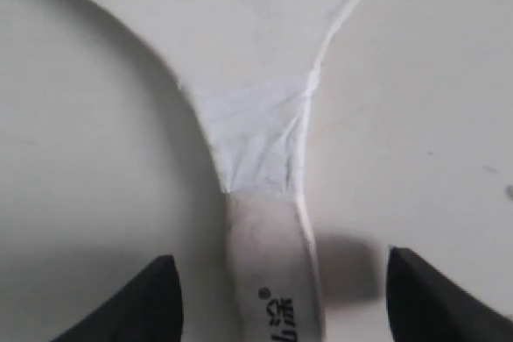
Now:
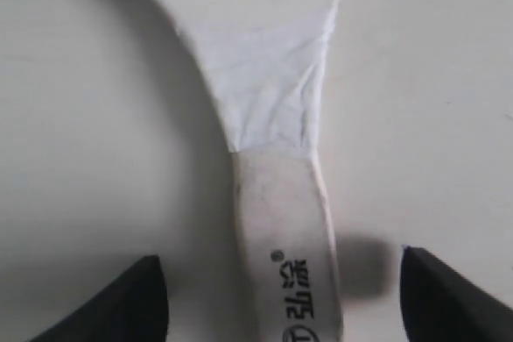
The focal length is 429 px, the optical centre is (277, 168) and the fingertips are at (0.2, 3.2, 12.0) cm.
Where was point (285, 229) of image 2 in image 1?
[272, 267]
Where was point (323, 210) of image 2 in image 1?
[307, 250]
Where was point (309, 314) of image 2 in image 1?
out of view
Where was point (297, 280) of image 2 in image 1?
[283, 318]
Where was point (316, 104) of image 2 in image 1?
[300, 152]
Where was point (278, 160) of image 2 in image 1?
[266, 202]
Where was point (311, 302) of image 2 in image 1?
[296, 341]
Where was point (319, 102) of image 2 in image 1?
[303, 149]
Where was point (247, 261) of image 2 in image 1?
[237, 296]
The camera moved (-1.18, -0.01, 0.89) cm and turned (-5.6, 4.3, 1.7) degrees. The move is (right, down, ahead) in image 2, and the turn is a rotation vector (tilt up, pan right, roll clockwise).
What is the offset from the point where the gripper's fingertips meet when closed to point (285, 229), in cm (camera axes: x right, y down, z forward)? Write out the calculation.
In image 1: (272, 267)
Lens distortion: small
Corrected for the turn = (272, 267) rotated by (5.6, -4.3, -1.7) degrees = (242, 225)
Parallax in x = 242 − 285 = -43 px
Pixels from centre = 242 − 277 = -35 px
Depth = (focal length × move right − pixels from centre × move ahead) / parallax = (429 × (-1.18) − (-35) × 0.89) / (-43) = (-506.22 − (-31.15)) / (-43) = -475.07 / (-43) = 11.0 cm
Right of the camera = (x − centre x) × depth / focal length = (285 − 277) × 11.0 / 429 = 0.2 cm
Down from the camera = (y − centre y) × depth / focal length = (229 − 168) × 11.0 / 429 = 1.6 cm
From the fingertips = (right, down, depth) − fingertips = (0.2, 1.6, 11.0) − (0.2, 3.2, 12.0) = (0.0, -1.6, -1.0) cm
Would the fingertips close on that exact spot? no
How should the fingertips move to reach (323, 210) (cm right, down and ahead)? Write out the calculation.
In image 1: (307, 250)
Lens distortion: small
Corrected for the turn = (307, 250) rotated by (5.6, -4.3, -1.7) degrees = (276, 207)
Parallax in x = 276 − 323 = -47 px
Pixels from centre = 276 − 277 = -1 px
Depth = (focal length × move right − pixels from centre × move ahead) / parallax = (429 × (-1.18) − (-1) × 0.89) / (-47) = (-506.22 − (-0.89)) / (-47) = -505.33 / (-47) = 10.8 cm
Right of the camera = (x − centre x) × depth / focal length = (323 − 277) × 10.8 / 429 = 1.2 cm
Down from the camera = (y − centre y) × depth / focal length = (210 − 168) × 10.8 / 429 = 1.1 cm
From the fingertips = (right, down, depth) − fingertips = (1.2, 1.1, 10.8) − (0.2, 3.2, 12.0) = (1.0, -2.1, -1.2) cm
Would the fingertips close on that exact spot? no
